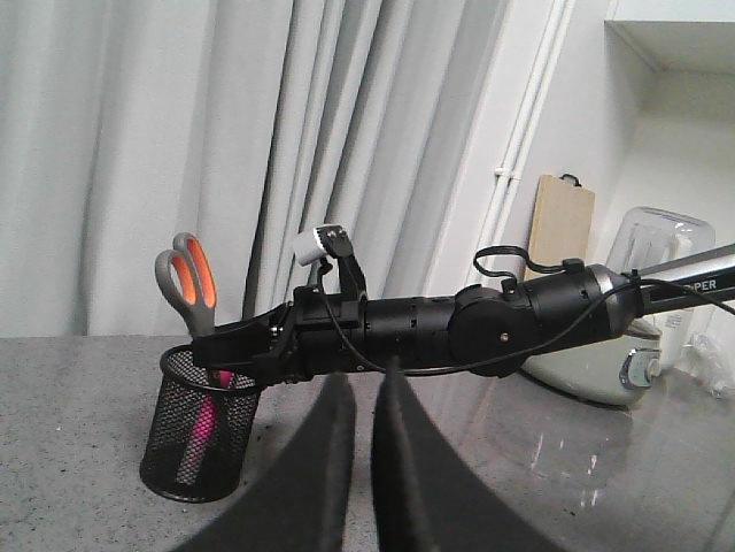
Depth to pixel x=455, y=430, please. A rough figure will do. 28 inches
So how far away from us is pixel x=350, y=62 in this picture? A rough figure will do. 33 inches
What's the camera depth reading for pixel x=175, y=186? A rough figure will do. 27 inches
